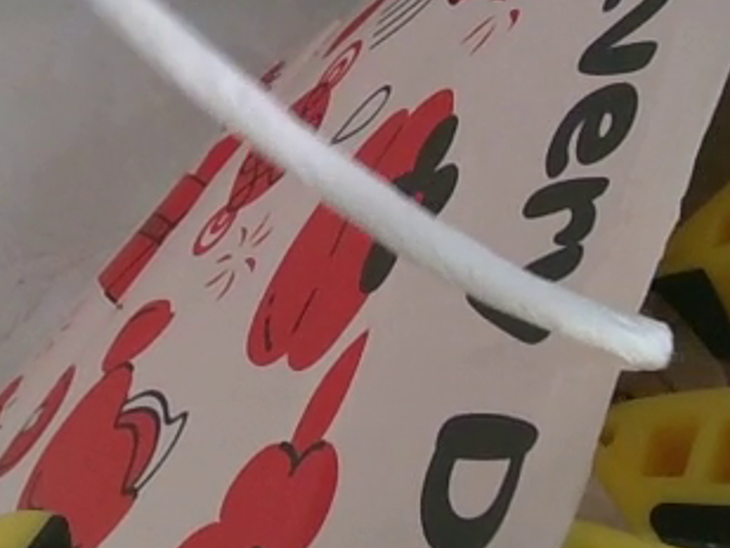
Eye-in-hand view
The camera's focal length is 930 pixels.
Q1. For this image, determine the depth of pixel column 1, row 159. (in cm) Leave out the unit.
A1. 30

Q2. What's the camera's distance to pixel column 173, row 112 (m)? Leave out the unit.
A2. 0.34

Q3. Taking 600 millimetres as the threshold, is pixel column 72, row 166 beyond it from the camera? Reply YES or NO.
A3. NO

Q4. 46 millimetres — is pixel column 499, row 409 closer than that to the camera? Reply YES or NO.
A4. NO

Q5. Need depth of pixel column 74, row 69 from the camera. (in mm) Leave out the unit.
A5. 317

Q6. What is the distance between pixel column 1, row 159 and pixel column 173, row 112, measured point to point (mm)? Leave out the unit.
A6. 66

